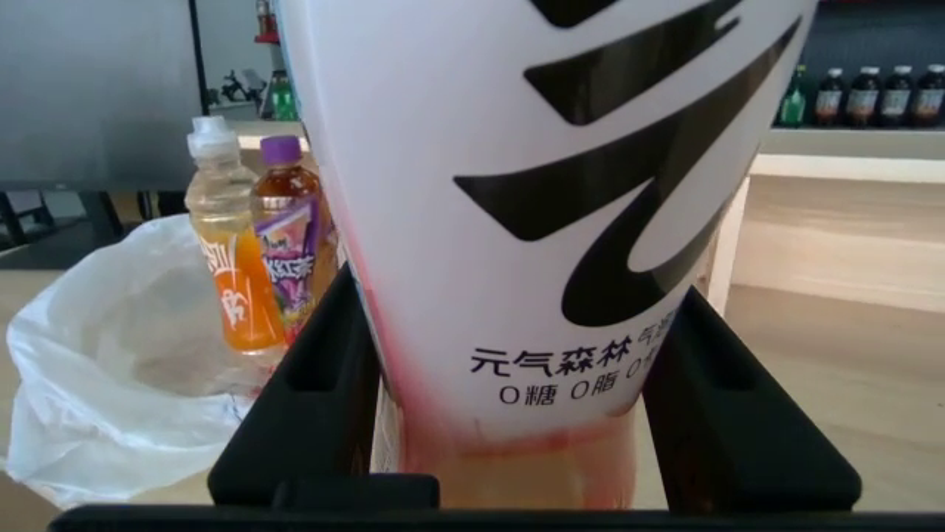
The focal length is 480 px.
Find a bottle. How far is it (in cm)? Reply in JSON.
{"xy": [222, 185], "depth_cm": 42.0}
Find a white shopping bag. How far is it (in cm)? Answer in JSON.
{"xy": [133, 401], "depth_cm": 38.4}
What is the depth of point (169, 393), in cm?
41.4
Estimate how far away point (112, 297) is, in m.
0.454
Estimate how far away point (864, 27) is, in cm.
157.6
